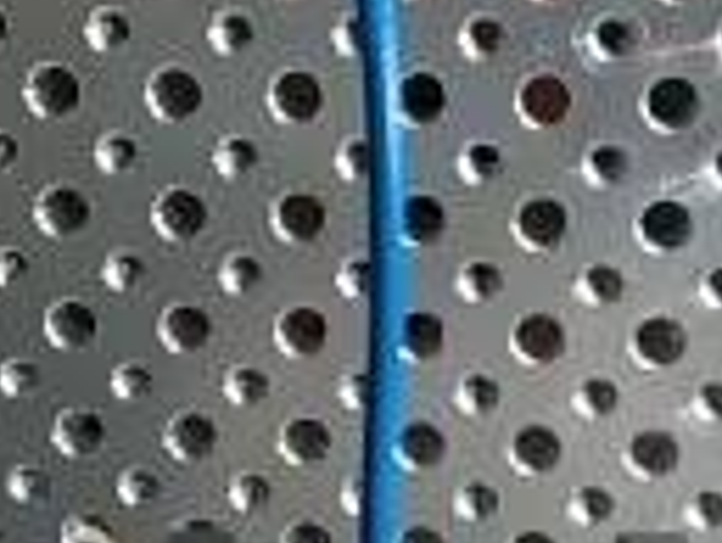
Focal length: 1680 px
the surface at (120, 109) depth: 279 millimetres
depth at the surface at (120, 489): 299 millimetres
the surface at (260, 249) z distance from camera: 283 millimetres
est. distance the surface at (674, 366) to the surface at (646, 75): 49 millimetres
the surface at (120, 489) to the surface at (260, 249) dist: 52 millimetres
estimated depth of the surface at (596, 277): 281 millimetres
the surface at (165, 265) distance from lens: 286 millimetres
